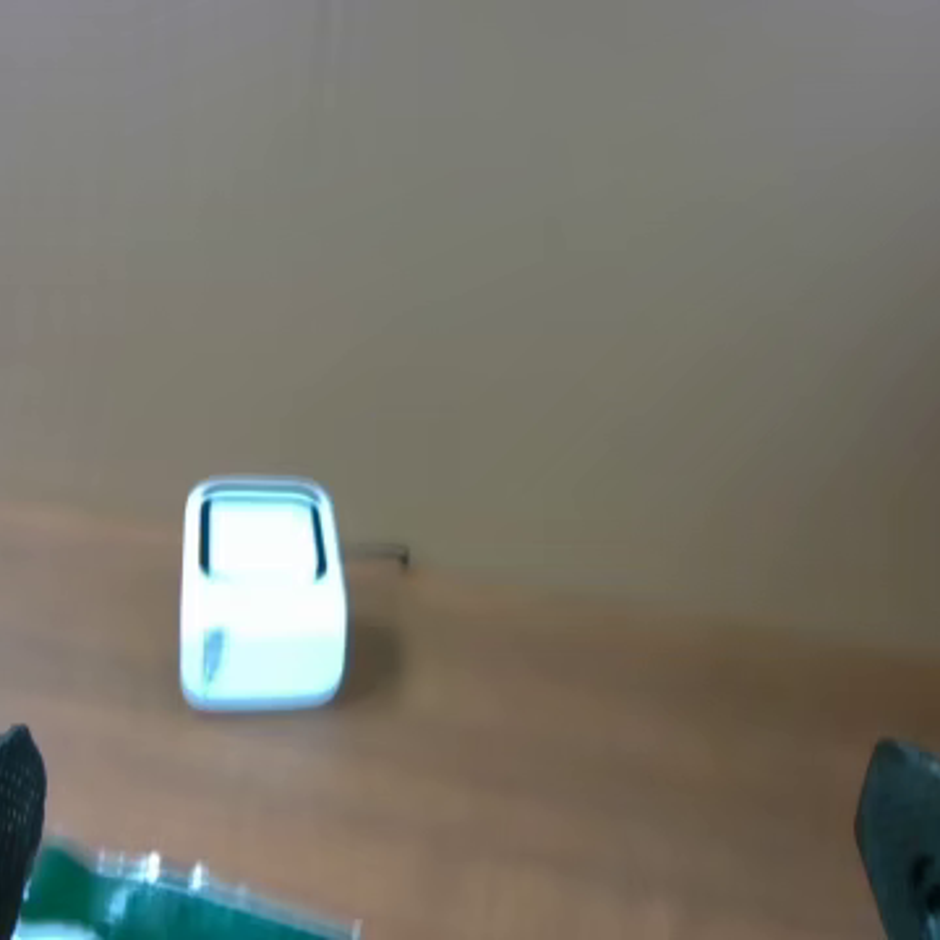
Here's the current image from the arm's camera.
> If you want to line up with the flat green plastic pouch, is it a left or a right move? Tell me briefly.
From what I can see, left.
> Along the direction of approach, how far does the white box-shaped barcode scanner lie ahead of the tips? Tell me briefly.
314 mm more.
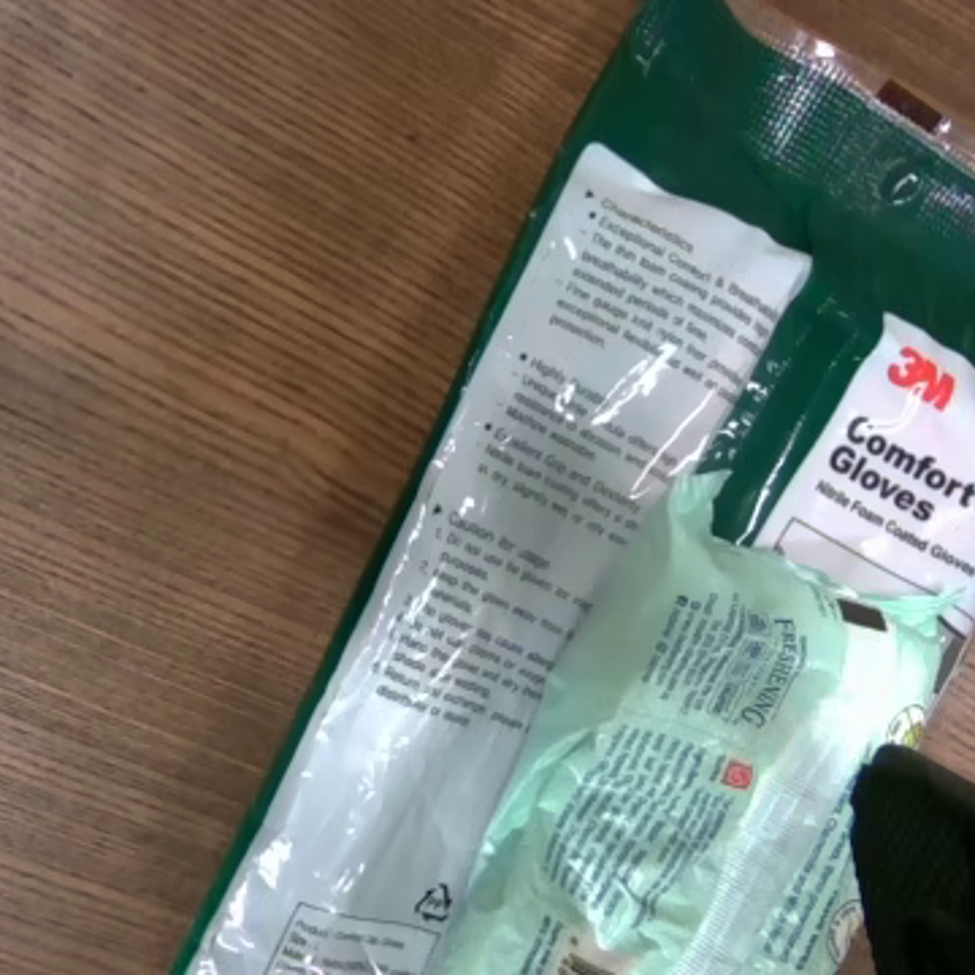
> If you want to line up with the pack at (624, 407), is it a left or a right move? Tell me briefly.
From what I can see, right.
> Along the direction of approach, how far does the pack at (624, 407) lie ahead of the tips? Tell me briefly.
99 mm more.
